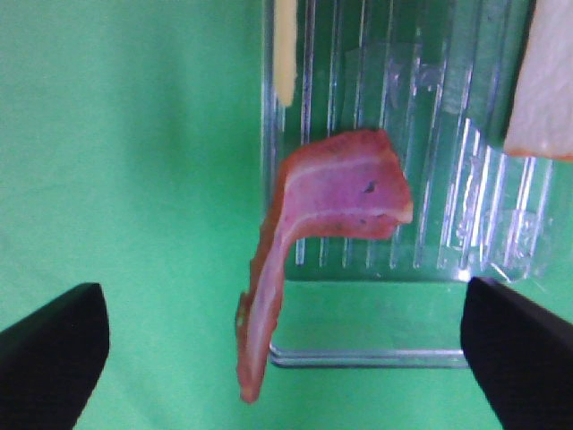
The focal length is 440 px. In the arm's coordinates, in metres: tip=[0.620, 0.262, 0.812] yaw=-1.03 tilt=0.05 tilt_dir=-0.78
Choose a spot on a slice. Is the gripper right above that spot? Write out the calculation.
Slice: at (341, 185)
Going straight down, the gripper lands at: (273, 203)
Gap right in the image ≈ 0.029 m
Gap up in the image ≈ 0.009 m
Image right, in the arm's axes = (cos(yaw), sin(yaw)) = (cos(-1.03), sin(-1.03)) = (0.515, -0.857)
Image up, in the arm's axes = (-sin(yaw), cos(yaw)) = (0.857, 0.515)
Move = gap right · image right + gap up · image up = 0.029 · (0.515, -0.857) + 0.009 · (0.857, 0.515) = (0.023, -0.020) m
Target = tip + move = (0.620, 0.262) + (0.023, -0.020) = (0.643, 0.242) m
Length of the move = √(0.023² + (-0.020)²) = 0.030 m
Lined up (within 0.02 m)? 0.030 ≥ 0.02, so no
